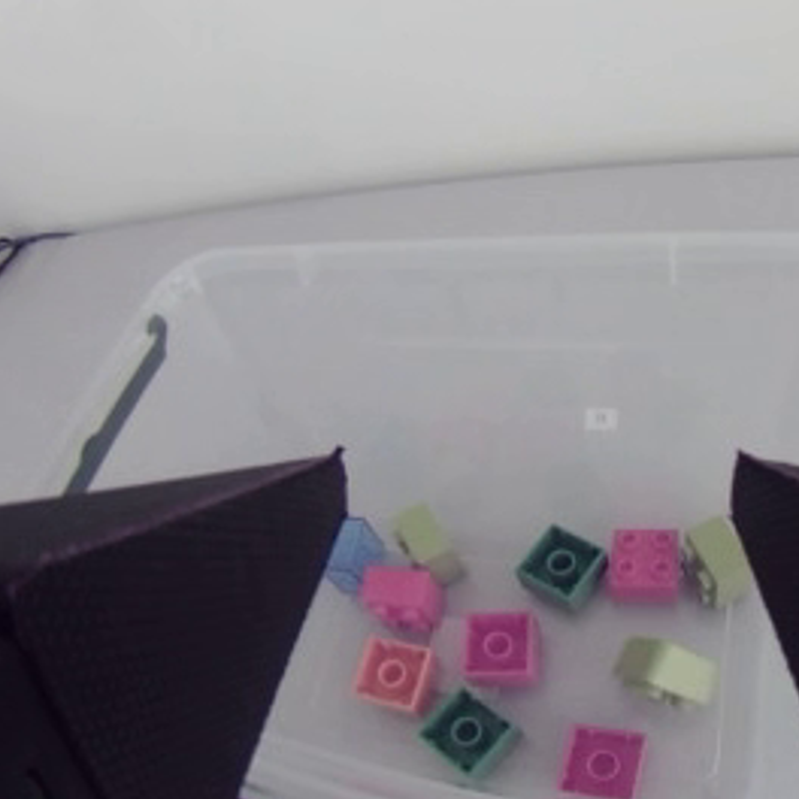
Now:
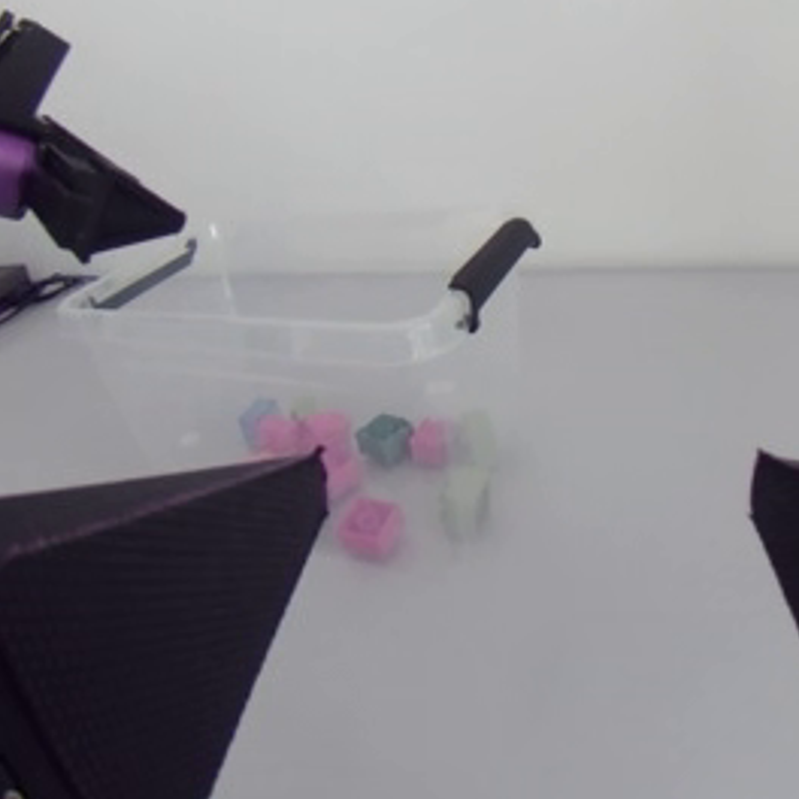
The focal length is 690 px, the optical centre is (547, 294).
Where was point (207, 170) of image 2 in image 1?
[154, 79]
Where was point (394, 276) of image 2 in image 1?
[572, 354]
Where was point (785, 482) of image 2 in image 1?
on the gripper
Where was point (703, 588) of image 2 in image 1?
out of view
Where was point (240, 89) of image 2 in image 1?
out of view
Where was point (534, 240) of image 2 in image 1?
out of view
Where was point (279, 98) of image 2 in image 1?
out of view
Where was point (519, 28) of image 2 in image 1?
out of view
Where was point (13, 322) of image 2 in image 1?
out of view
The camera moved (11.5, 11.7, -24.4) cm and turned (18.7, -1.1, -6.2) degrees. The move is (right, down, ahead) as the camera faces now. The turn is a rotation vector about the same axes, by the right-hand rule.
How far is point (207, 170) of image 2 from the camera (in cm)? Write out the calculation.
Match in image 1: (154, 79)
Lens distortion: too large to triangulate
Depth ≈ 85.8 cm
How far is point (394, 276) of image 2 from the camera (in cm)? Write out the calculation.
Match in image 1: (572, 354)
Lens distortion: small
With the camera's turn undone = (572, 354) rotated by (-18.7, 1.1, 6.2) degrees = (568, 600)
Shift in y = 600 − 276 = 324 px
Pixels from centre = 600 − 294 = 306 px
Depth = (focal length × move down − pixels from centre × move ahead) / shift = (690 × 11.7 − 306 × (-24.4)) / 324 = (8073 − (-7466.4)) / 324 = 15539.4 / 324 = 48.0 cm
